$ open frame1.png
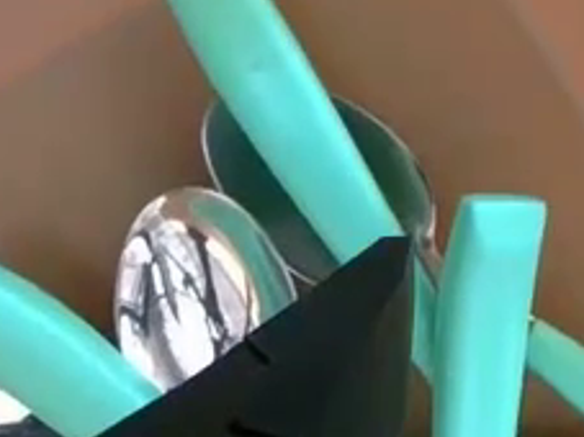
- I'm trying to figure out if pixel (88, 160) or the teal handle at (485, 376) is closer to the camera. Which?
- The teal handle at (485, 376).
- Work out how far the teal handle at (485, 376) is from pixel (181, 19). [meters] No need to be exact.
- 0.10 metres.
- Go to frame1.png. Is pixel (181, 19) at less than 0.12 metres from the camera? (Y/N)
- N.
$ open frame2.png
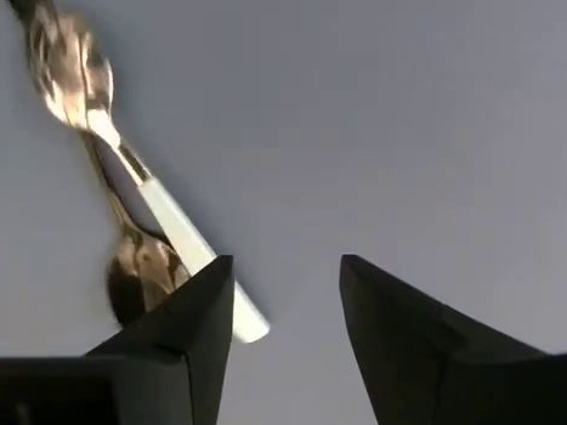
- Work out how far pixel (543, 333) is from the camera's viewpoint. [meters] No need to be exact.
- 0.19 metres.
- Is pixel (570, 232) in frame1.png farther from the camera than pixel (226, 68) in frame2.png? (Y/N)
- Y.
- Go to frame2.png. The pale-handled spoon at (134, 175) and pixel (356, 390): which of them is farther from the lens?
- Pixel (356, 390).
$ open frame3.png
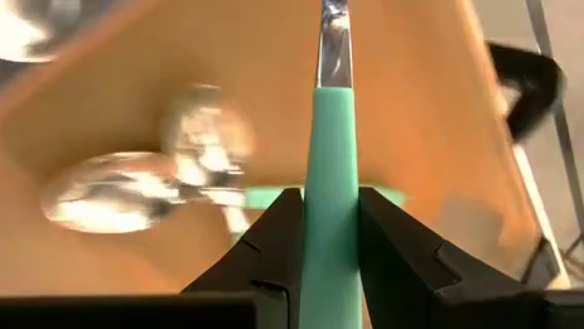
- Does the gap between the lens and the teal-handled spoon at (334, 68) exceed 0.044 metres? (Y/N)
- Y.
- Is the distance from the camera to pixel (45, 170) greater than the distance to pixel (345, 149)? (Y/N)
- Y.
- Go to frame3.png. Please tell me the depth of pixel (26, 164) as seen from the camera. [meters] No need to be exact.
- 0.17 metres.
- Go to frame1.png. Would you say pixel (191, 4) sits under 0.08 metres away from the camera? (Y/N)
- N.
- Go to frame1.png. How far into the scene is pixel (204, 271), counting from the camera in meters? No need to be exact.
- 0.18 metres.
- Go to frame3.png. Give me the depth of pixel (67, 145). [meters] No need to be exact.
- 0.18 metres.
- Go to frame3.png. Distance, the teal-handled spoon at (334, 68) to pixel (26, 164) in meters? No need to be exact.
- 0.14 metres.
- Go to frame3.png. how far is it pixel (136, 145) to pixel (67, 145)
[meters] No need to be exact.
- 0.03 metres.
